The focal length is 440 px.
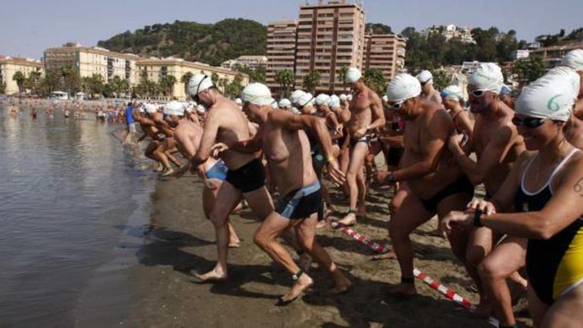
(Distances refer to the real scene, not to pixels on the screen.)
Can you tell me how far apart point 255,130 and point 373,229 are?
251cm

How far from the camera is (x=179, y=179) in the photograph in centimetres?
1165

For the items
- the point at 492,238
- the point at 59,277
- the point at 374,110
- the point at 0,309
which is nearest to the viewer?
the point at 492,238

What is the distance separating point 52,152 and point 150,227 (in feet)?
39.8

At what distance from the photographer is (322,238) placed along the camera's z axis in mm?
6555

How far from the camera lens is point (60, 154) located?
16.3m

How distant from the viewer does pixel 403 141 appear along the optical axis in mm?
4637

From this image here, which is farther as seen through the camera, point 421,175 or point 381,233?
point 381,233

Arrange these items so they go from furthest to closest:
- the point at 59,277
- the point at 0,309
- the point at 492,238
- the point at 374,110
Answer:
the point at 374,110 → the point at 59,277 → the point at 0,309 → the point at 492,238

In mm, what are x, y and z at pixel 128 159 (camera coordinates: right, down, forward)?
(-5936, -169, 15875)

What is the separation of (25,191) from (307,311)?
8239 mm

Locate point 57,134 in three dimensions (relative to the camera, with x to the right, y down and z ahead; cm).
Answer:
(-1414, -176, 2636)

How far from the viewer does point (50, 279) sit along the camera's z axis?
511 centimetres

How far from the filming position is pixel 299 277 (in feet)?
14.1

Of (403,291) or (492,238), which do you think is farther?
(403,291)

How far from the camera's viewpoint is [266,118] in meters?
4.37

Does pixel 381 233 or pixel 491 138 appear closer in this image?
pixel 491 138

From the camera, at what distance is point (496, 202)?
2848 mm

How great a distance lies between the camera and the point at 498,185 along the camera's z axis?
13.0 ft

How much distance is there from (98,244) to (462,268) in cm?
504

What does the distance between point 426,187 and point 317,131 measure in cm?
125

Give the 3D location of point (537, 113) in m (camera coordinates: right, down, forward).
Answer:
(1.28, -0.26, 2.27)

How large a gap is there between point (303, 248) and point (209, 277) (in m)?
1.27
